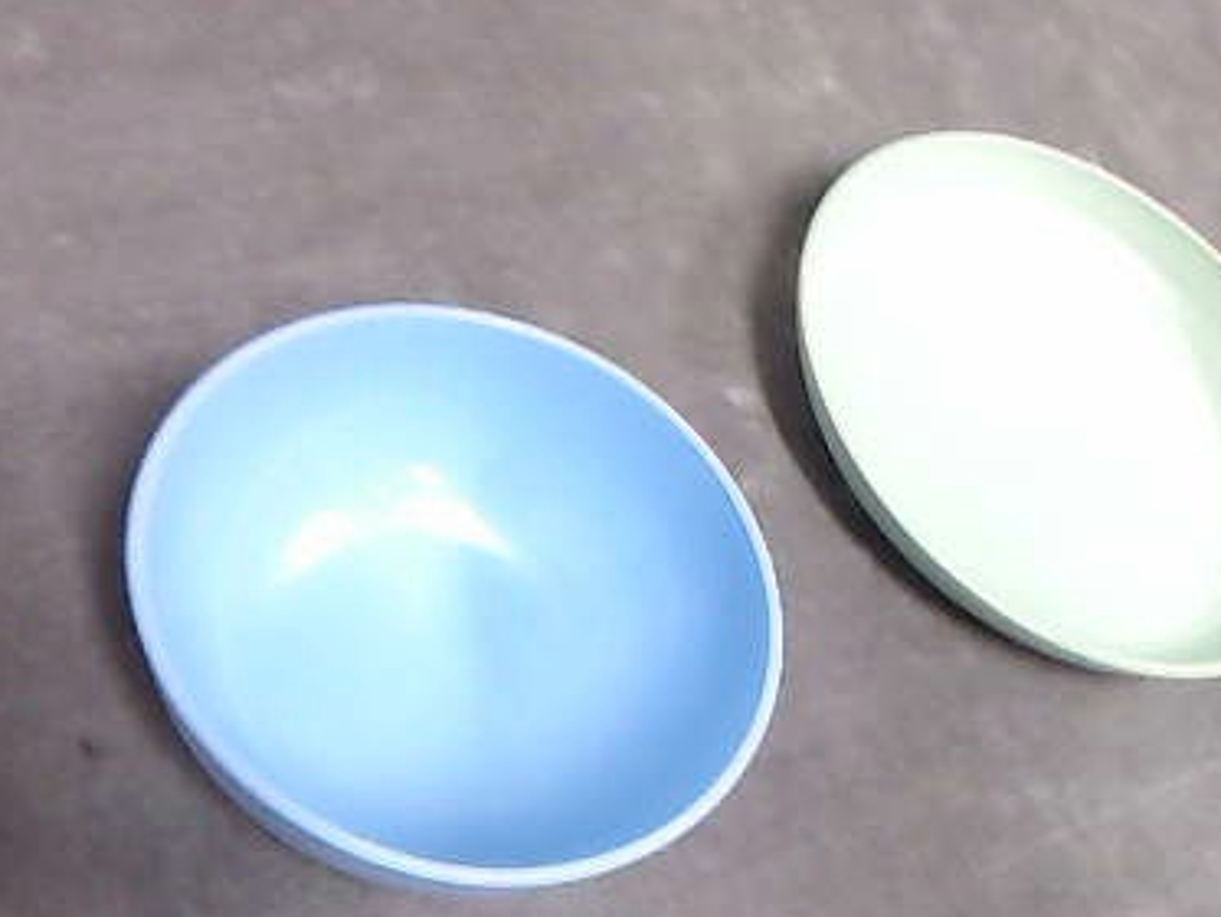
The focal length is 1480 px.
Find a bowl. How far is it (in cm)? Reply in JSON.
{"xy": [453, 587], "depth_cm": 35.9}
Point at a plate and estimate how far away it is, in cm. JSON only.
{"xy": [1068, 397], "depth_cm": 49.3}
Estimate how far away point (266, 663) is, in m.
0.327
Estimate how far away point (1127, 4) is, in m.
0.625
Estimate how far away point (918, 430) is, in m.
0.453
